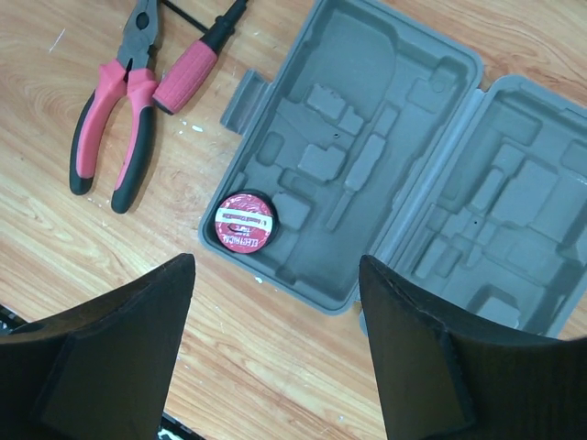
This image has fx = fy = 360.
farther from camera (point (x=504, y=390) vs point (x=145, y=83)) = Point (x=145, y=83)
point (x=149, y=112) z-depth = 26.1 centimetres
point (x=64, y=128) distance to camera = 28.2 centimetres
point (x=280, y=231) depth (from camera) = 26.6 centimetres
